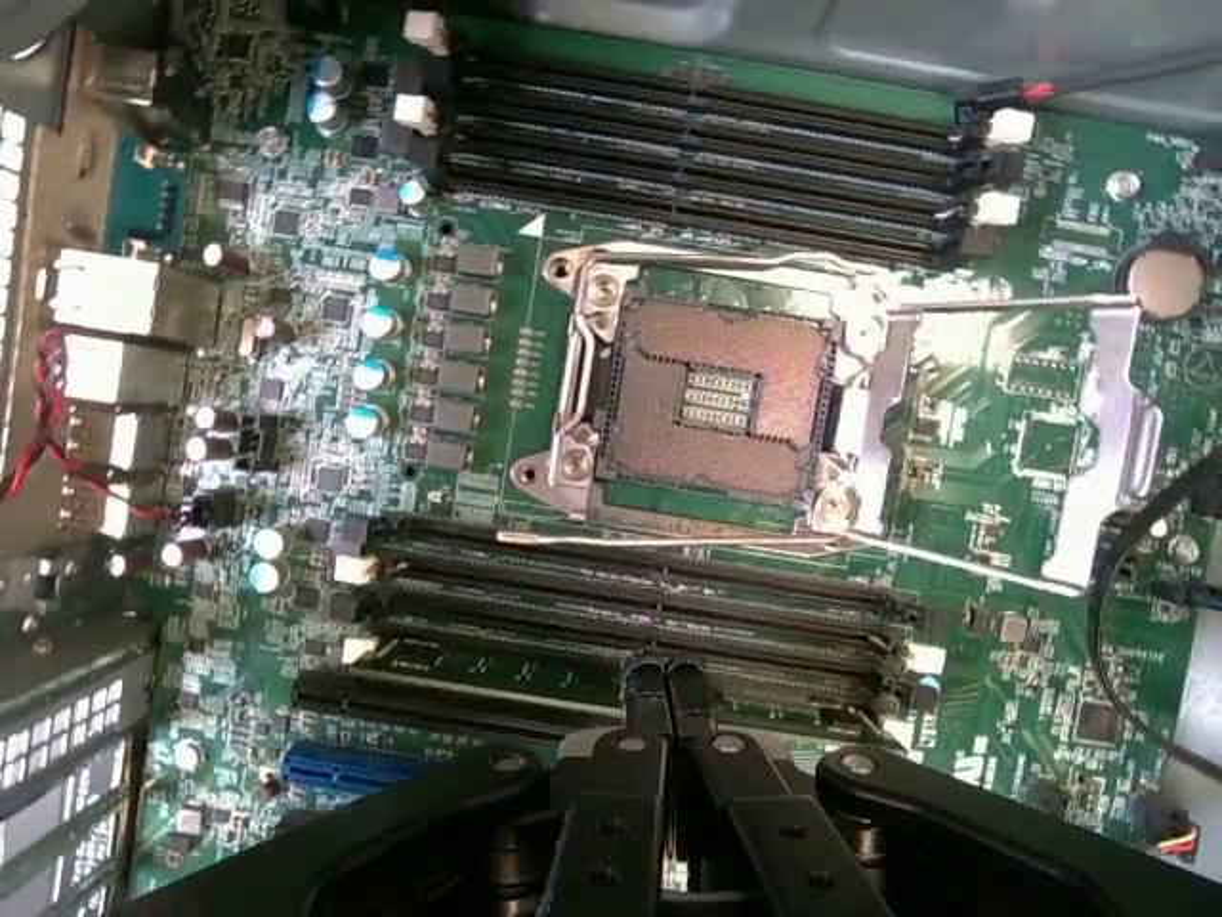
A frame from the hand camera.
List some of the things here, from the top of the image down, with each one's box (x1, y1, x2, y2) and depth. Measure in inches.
- green computer motherboard: [107, 2, 1222, 894]; 8.0 in
- black RAM slot: [462, 52, 962, 153]; 7.8 in
- silver cylindrical capacitor: [309, 53, 355, 101]; 7.6 in
- black RAM slot: [454, 88, 962, 180]; 7.8 in
- silver cylindrical capacitor: [307, 92, 349, 138]; 7.6 in
- black RAM slot: [462, 136, 959, 231]; 7.8 in
- black RAM slot: [447, 170, 957, 264]; 7.8 in
- silver cylindrical capacitor: [202, 243, 252, 277]; 7.7 in
- silver cylindrical capacitor: [254, 313, 296, 344]; 7.5 in
- silver cylindrical capacitor: [351, 357, 395, 392]; 7.7 in
- silver cylindrical capacitor: [193, 405, 241, 434]; 7.6 in
- silver cylindrical capacitor: [185, 436, 237, 462]; 7.6 in
- black RAM slot: [370, 516, 928, 629]; 7.8 in
- silver cylindrical capacitor: [252, 525, 294, 562]; 7.8 in
- silver cylindrical capacitor: [160, 539, 210, 569]; 7.7 in
- black RAM slot: [397, 554, 895, 655]; 8.0 in
- black RAM slot: [378, 581, 886, 680]; 8.0 in
- black RAM slot: [294, 669, 619, 741]; 7.9 in
- blue expansion slot: [283, 741, 435, 795]; 7.9 in

